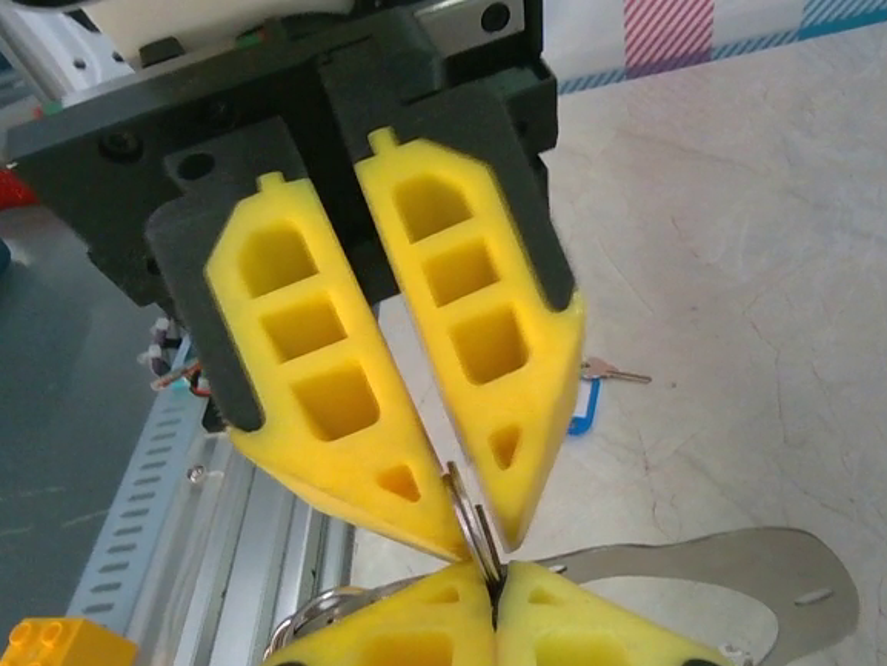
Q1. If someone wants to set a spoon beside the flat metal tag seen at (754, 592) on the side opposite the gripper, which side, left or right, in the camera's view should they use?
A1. right

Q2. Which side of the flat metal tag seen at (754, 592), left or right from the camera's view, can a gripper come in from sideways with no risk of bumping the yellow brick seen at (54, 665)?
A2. right

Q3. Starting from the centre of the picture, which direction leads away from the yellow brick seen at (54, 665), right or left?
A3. right

